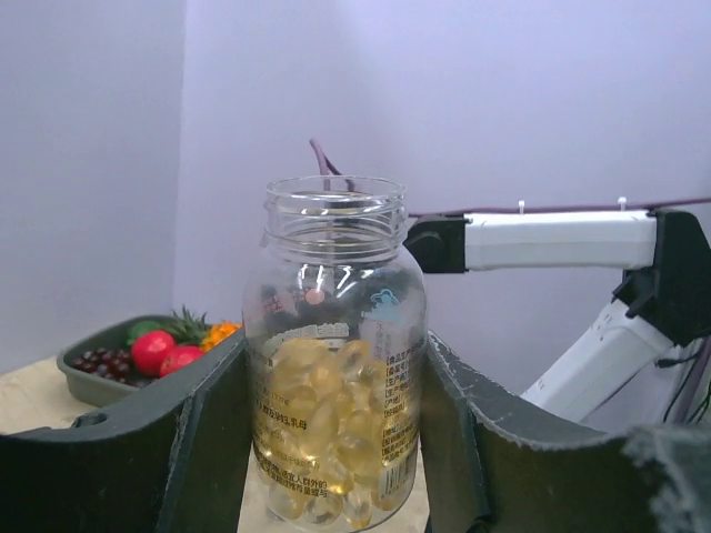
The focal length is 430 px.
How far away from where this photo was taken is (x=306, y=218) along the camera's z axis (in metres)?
0.100

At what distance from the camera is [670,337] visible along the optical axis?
0.415 m

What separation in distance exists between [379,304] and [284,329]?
0.92 inches

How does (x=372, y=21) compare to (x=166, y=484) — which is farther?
(x=372, y=21)

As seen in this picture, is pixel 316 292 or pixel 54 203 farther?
pixel 54 203

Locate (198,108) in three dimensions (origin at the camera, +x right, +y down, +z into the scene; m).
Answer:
(-0.348, -0.343, 0.912)

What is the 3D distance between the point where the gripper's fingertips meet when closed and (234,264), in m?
0.852

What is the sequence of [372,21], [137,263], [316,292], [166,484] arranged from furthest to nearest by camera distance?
1. [137,263]
2. [372,21]
3. [316,292]
4. [166,484]

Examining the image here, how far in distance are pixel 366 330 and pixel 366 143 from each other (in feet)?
2.474

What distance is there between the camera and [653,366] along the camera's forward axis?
0.716m

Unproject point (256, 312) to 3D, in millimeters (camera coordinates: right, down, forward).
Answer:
(-27, 11, 109)

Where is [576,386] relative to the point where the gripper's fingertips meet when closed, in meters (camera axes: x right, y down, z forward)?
(0.236, 0.101, 0.311)

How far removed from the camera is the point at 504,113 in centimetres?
73.8

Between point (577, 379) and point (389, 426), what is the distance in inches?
16.50

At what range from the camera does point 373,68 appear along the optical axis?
786 mm

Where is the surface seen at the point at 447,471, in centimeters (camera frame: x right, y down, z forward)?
(1.8, 4.3, 9.3)

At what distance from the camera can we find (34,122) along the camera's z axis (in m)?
0.659

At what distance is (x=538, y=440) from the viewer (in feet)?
0.204

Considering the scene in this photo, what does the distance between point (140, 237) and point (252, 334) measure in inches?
35.61

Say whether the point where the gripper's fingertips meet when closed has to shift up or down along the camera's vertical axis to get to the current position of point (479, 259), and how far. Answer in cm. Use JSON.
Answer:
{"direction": "up", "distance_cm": 3.5}

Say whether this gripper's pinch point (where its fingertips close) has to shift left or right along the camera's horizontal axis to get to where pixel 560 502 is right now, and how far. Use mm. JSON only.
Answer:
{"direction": "right", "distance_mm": 31}

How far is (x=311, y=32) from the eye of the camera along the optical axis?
808mm

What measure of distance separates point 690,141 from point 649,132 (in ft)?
0.193

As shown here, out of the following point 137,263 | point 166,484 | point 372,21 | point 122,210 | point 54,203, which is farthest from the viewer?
point 137,263

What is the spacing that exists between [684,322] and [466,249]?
216mm

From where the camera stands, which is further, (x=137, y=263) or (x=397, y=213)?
(x=137, y=263)

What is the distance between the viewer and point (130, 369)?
0.704 metres
